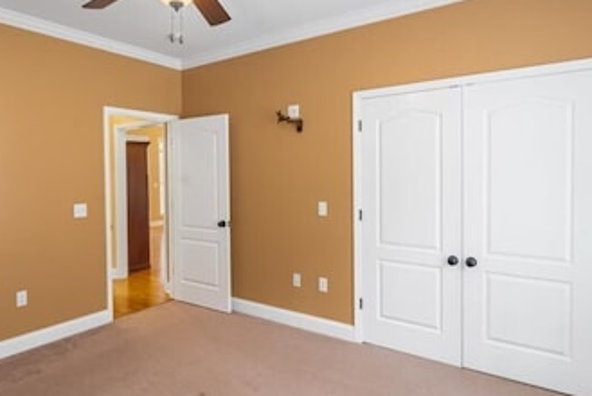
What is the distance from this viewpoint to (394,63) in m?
3.19

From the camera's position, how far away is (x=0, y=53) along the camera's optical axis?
115 inches

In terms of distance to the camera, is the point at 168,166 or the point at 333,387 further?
the point at 168,166

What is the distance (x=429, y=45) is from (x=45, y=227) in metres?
3.39

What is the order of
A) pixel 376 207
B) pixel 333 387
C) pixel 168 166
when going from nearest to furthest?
pixel 333 387 < pixel 376 207 < pixel 168 166

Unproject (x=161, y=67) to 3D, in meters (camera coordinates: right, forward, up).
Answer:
(-1.47, 4.20, 1.41)

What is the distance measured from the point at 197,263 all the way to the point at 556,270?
3.14m

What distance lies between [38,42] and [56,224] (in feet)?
5.04

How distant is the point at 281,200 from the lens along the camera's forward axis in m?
3.85

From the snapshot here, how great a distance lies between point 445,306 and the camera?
313 cm

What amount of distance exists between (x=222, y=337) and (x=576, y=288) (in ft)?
8.46

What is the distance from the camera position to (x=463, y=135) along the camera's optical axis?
2952 mm

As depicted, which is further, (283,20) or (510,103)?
(283,20)

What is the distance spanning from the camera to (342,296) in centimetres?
358

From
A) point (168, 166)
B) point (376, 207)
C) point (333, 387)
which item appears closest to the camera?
point (333, 387)

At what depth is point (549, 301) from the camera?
278 centimetres

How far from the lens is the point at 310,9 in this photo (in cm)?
317

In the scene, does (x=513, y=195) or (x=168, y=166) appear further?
(x=168, y=166)

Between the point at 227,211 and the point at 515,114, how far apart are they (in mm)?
2579

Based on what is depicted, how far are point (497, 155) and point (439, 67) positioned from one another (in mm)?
742

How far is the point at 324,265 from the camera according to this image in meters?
3.65

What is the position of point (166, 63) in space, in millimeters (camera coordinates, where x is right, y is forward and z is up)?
(-1423, 4235, 1463)

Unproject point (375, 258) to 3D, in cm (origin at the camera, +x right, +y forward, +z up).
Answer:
(61, 340, -47)
